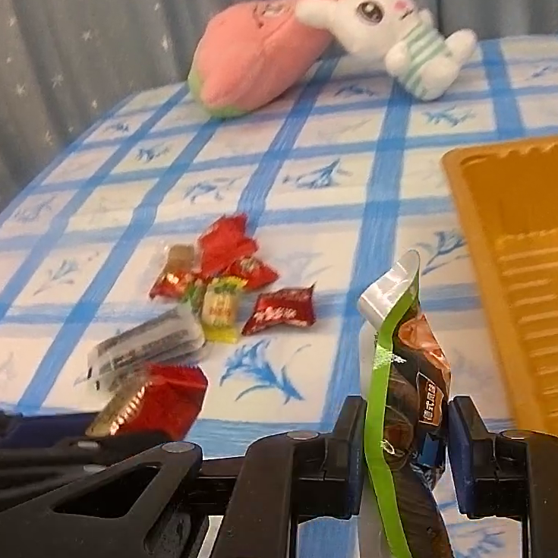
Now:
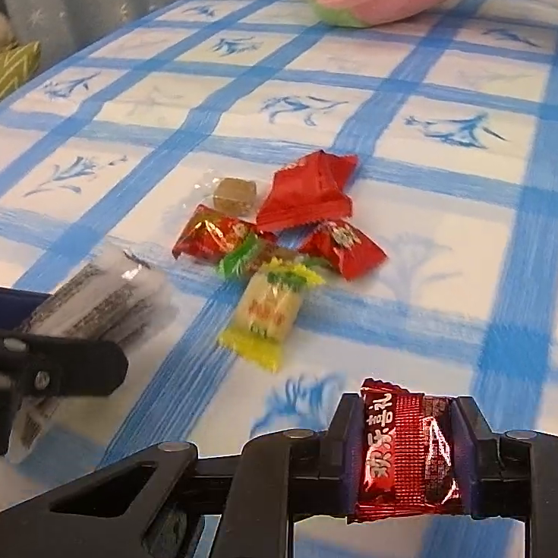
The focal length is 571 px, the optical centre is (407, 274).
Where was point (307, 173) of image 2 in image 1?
[222, 232]
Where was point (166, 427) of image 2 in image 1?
hidden
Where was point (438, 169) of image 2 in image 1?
[308, 207]
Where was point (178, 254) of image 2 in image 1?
[153, 297]
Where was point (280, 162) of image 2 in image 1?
[204, 229]
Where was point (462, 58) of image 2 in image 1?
[320, 120]
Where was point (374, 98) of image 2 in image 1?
[260, 169]
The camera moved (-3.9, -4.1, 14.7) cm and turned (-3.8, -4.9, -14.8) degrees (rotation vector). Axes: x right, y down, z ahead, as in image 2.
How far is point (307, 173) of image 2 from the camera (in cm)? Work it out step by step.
Same point in image 1: (222, 232)
Lens distortion: too large to triangulate
Estimated depth ≈ 27.3 cm
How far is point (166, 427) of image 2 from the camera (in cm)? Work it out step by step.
Same point in image 1: hidden, so can't triangulate
Estimated depth ≈ 19.3 cm
